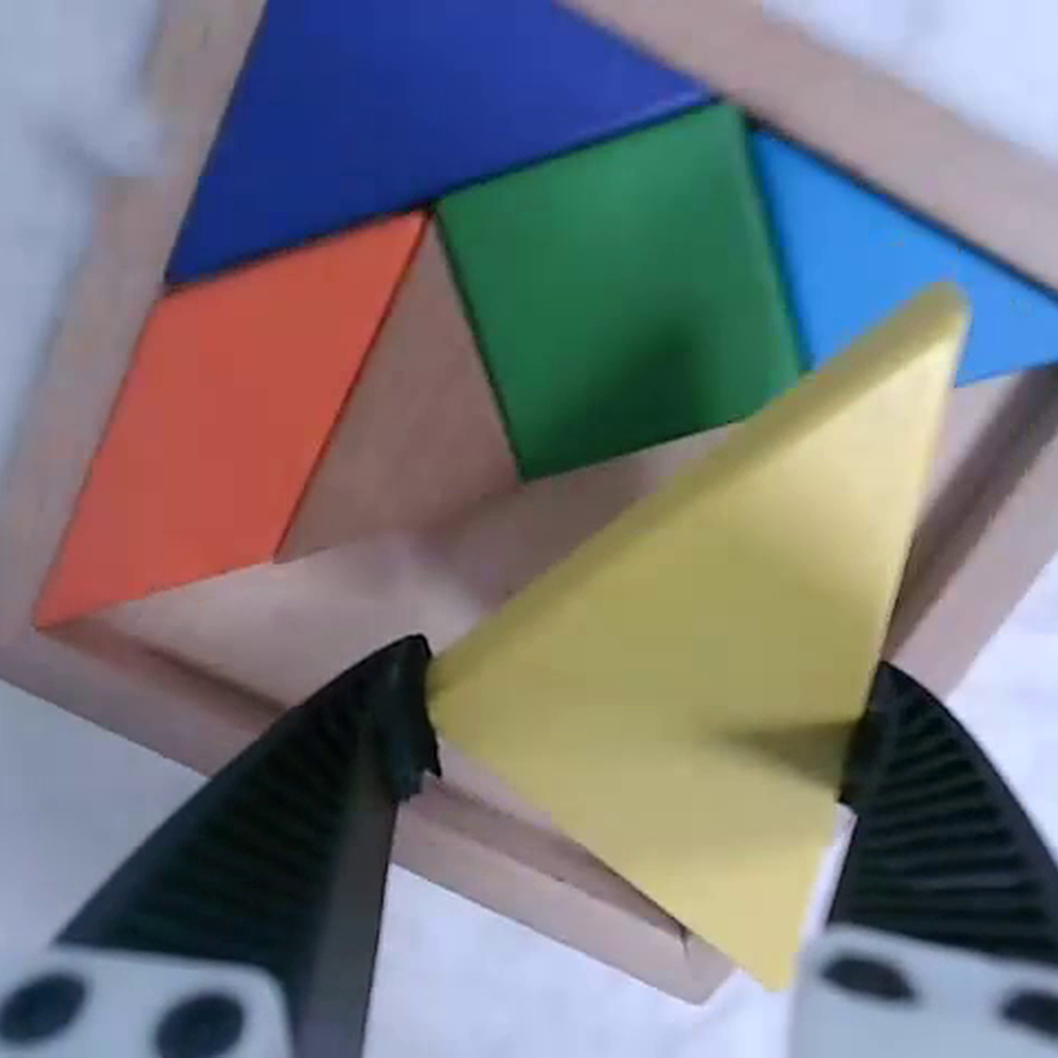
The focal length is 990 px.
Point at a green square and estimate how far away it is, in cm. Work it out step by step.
Position in the image: (616, 263)
Opposite edges: (481, 342), (772, 247)
Size in pixels = √((772 - 481)² + (342 - 247)²) = 306 px
Physical size ≈ 3.5 cm
Distance from the camera = focal length · physical size / size in pixels = 990 · 3.5 / 306 = 11.3 cm
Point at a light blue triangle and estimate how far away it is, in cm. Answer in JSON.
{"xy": [856, 254], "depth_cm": 11.5}
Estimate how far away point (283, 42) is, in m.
0.109
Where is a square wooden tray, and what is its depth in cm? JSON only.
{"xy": [179, 671], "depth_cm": 14.2}
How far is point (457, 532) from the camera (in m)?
0.133
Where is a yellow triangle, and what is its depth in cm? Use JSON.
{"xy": [664, 693], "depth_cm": 11.0}
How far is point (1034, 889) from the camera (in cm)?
8.2
